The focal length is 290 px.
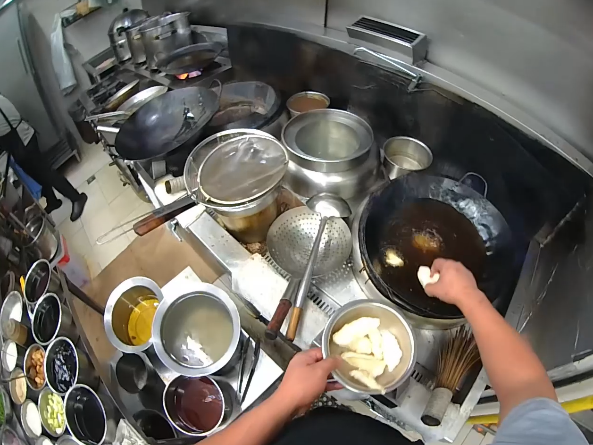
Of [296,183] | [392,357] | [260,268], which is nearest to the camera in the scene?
[392,357]

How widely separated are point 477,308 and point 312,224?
21.04 inches

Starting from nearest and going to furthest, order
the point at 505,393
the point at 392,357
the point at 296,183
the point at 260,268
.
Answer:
the point at 505,393 < the point at 392,357 < the point at 260,268 < the point at 296,183

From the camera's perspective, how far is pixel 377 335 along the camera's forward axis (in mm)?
484

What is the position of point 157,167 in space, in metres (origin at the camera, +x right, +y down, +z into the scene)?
(-0.501, -0.197, 0.939)

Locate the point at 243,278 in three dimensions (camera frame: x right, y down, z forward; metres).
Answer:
(-0.142, 0.145, 0.747)

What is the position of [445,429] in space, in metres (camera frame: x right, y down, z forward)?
(0.329, 0.486, 0.483)

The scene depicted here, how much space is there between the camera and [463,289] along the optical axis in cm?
46.3

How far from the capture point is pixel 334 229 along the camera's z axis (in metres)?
0.85

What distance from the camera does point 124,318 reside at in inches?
34.48

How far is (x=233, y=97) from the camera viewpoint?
1304 mm

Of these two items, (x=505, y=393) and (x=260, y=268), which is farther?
(x=260, y=268)

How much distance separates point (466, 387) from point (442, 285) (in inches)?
13.81

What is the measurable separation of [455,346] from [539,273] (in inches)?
15.63

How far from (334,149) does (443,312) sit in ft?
2.26

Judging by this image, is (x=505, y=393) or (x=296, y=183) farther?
(x=296, y=183)

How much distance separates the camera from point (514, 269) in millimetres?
668

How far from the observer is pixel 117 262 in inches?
65.42

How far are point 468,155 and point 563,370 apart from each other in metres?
0.72

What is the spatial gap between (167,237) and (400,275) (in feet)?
4.64

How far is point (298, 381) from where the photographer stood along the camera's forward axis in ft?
1.20

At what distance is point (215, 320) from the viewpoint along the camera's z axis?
0.93m
